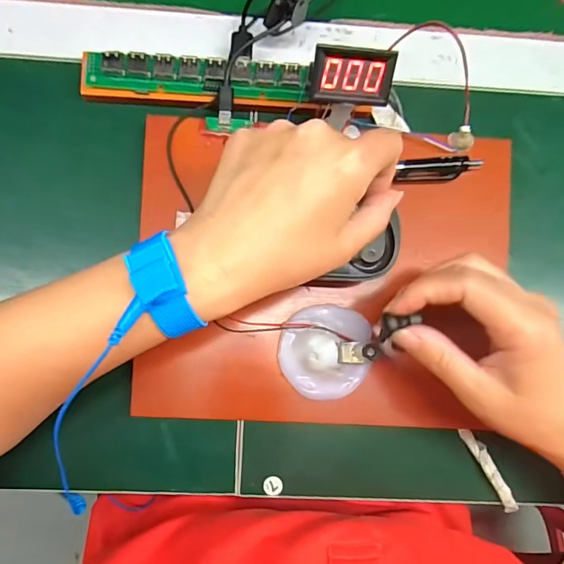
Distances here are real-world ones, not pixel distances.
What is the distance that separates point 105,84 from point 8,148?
3.21 inches

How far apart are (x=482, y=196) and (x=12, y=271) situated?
1.065ft

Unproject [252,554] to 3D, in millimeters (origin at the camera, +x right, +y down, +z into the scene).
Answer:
(-16, 145, 223)

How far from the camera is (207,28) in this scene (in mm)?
345

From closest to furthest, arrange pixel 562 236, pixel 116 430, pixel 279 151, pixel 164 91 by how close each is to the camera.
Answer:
pixel 279 151 → pixel 116 430 → pixel 164 91 → pixel 562 236

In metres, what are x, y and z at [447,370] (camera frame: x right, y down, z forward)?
(0.089, 0.049, 0.248)

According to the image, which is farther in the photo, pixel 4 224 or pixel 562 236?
pixel 562 236

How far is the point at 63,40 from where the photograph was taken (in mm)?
321

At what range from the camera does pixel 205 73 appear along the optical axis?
313mm

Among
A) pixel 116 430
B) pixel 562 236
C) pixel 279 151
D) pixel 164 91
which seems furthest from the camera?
pixel 562 236

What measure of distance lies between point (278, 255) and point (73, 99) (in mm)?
206

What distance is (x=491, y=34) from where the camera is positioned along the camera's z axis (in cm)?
36.0

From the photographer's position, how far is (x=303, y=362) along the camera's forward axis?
0.290m

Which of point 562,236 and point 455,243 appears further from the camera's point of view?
point 562,236

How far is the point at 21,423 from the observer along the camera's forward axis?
9.26 inches

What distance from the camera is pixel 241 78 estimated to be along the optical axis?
0.316 metres

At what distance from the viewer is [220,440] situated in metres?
0.299

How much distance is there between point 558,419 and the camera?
245mm

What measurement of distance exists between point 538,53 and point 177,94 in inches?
10.23

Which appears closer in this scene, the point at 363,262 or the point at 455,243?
the point at 363,262

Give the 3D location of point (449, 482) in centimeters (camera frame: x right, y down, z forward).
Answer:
(12.1, 14.6, 32.1)

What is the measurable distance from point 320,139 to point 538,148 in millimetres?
217

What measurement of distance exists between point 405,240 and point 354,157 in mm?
122
